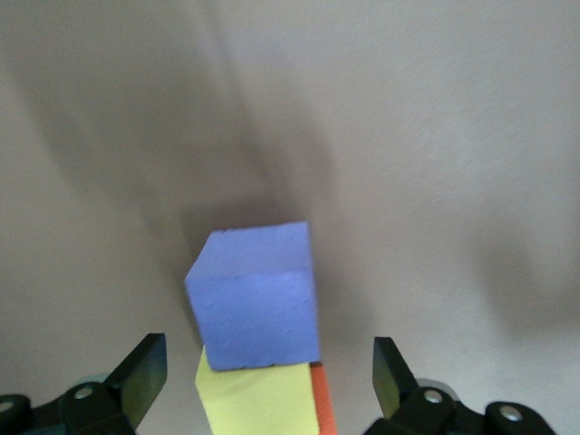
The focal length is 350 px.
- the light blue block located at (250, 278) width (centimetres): 6.1
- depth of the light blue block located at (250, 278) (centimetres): 16.3
